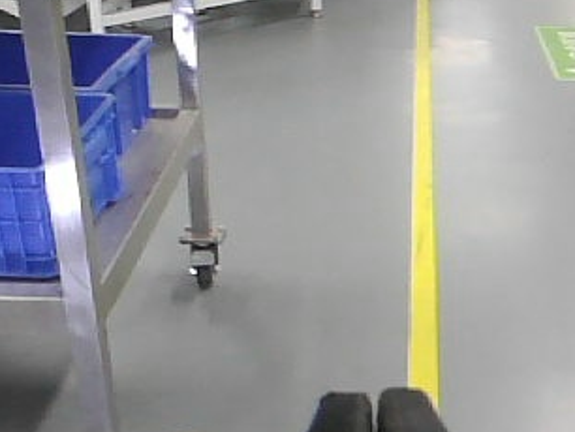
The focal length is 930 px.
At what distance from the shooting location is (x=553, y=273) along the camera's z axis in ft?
6.697

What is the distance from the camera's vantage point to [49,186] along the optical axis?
1163 millimetres

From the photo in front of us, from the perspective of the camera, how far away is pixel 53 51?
1091 millimetres

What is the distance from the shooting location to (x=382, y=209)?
235.5 cm

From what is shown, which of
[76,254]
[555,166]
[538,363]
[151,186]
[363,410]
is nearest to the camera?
[363,410]

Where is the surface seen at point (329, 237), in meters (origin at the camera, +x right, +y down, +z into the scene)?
(0.100, 0.053, 2.223)

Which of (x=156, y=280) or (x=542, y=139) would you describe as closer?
(x=156, y=280)

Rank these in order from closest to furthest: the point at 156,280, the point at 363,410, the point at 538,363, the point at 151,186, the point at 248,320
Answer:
the point at 363,410, the point at 151,186, the point at 538,363, the point at 248,320, the point at 156,280

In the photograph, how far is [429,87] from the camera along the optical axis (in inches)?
127.87

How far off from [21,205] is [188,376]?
23.11 inches

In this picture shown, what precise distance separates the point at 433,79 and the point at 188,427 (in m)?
2.031

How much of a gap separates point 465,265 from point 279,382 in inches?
23.41

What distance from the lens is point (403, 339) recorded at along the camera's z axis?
1.820 meters

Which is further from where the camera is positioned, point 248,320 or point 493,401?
point 248,320

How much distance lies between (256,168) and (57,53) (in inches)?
60.28

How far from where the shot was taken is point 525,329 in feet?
6.040

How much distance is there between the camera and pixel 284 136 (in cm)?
283.3

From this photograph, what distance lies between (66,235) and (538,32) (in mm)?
3108

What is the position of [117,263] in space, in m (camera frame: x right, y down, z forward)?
(-0.241, 0.069, 1.349)

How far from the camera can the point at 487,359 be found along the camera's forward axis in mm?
1751

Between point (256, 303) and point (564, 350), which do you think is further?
point (256, 303)

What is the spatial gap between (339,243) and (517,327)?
1.681 feet

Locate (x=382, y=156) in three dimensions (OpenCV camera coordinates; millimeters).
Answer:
(272, -170, 2673)
